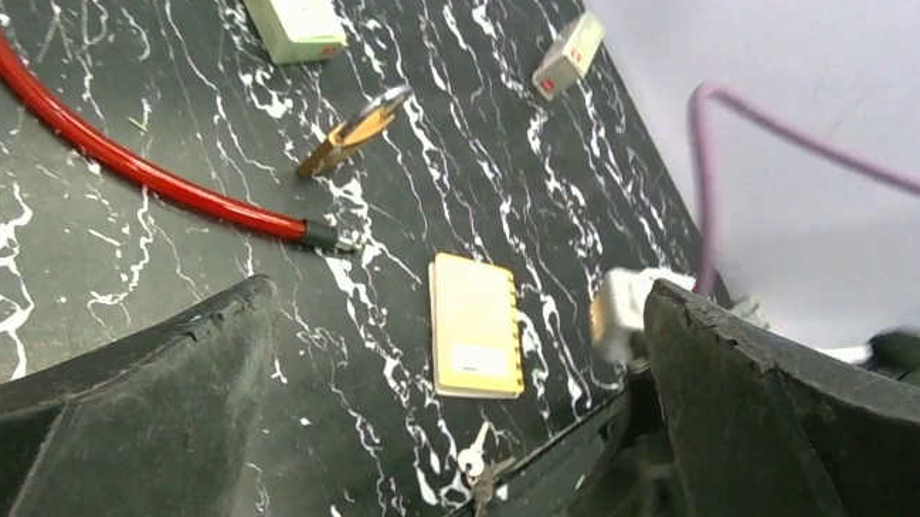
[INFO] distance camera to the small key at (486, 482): 44.0 cm.
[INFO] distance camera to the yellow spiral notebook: 49.1 cm.
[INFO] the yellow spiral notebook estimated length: 10.9 cm.
